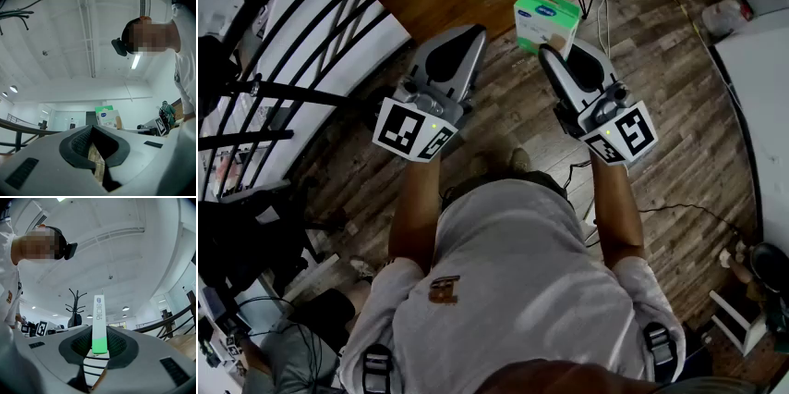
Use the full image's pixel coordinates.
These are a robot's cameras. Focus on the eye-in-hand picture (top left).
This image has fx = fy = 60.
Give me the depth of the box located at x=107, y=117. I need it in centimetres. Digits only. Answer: 16.5
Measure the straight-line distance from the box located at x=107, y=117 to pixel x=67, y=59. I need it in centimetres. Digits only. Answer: 317.3
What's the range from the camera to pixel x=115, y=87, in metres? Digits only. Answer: 2.832
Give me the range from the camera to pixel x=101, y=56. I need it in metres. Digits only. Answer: 2.264
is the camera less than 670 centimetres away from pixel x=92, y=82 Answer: Yes.
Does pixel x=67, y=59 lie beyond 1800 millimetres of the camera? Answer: Yes.
